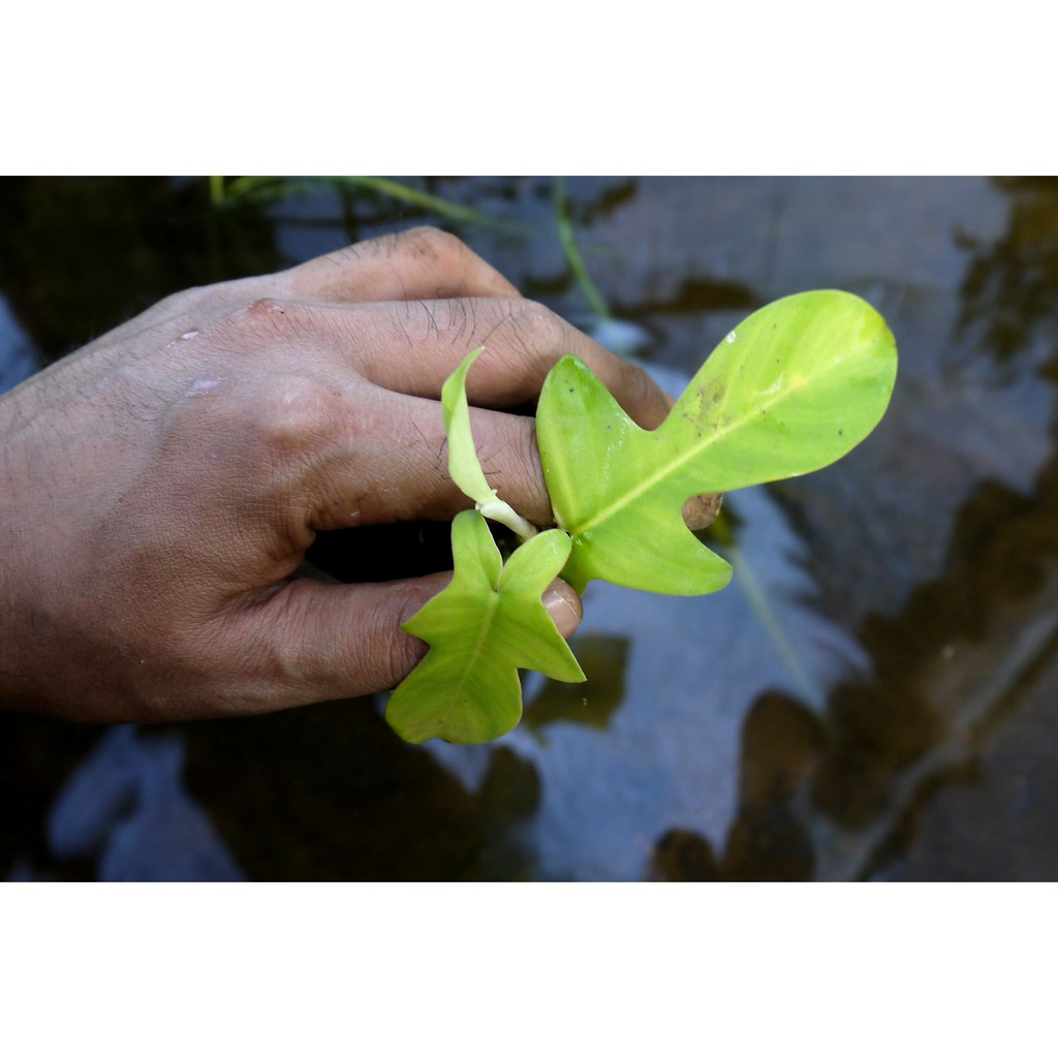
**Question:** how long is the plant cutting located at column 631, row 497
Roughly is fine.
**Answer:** 13 cm

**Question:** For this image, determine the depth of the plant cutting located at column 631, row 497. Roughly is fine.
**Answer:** 27 cm

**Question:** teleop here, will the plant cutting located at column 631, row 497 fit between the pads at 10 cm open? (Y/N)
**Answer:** Y

